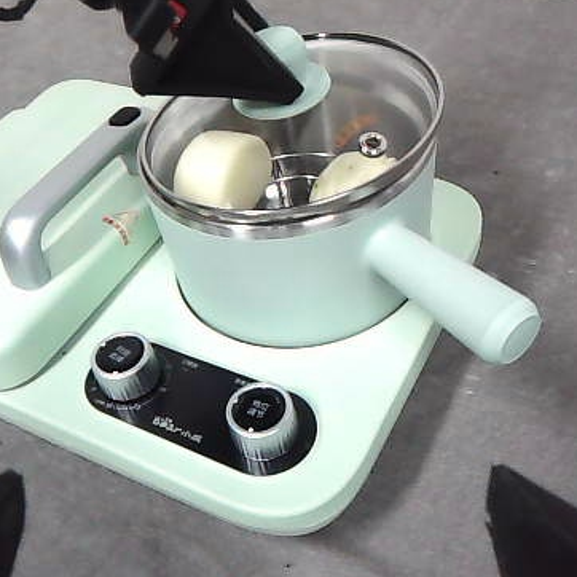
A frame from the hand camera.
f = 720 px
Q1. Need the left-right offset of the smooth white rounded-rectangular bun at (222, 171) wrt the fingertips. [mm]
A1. left: 18

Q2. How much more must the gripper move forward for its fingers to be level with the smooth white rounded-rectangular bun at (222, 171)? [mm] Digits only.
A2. 288

